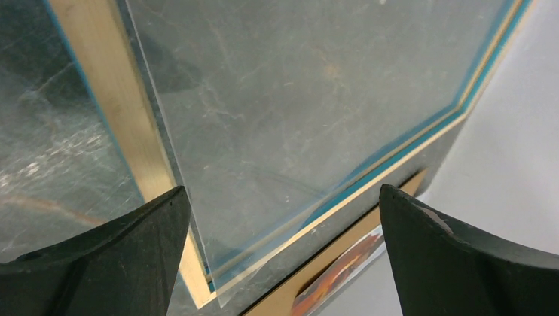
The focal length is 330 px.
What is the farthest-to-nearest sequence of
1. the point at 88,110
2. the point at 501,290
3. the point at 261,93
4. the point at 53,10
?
the point at 261,93, the point at 88,110, the point at 53,10, the point at 501,290

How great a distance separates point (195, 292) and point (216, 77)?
7.04 inches

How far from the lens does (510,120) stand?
1.783ft

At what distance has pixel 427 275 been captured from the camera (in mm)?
96

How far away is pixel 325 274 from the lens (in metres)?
0.601

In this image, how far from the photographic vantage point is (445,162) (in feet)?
2.276

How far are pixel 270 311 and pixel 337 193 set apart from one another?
0.255 meters

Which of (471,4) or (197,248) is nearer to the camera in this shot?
(197,248)

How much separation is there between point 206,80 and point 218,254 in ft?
0.575

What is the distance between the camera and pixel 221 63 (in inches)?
6.33

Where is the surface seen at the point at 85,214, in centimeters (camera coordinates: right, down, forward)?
(-9.8, 2.9, 16.6)

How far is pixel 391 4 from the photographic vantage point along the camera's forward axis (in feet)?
0.712

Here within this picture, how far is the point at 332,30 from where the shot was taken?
0.196 m

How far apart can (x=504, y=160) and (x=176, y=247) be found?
652 millimetres

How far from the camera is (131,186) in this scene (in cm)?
17.4

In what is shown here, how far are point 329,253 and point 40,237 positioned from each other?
1.384 feet

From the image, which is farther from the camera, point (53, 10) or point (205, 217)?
point (205, 217)

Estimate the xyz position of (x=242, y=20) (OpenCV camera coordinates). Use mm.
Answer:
(-17, -65, 152)

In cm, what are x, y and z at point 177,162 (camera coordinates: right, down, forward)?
(-5.7, 0.2, 18.5)

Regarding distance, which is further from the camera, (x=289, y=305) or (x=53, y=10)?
(x=289, y=305)

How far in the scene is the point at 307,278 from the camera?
1.731 ft

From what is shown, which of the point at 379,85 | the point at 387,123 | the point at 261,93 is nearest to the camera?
the point at 261,93

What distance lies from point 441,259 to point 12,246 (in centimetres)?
17.8
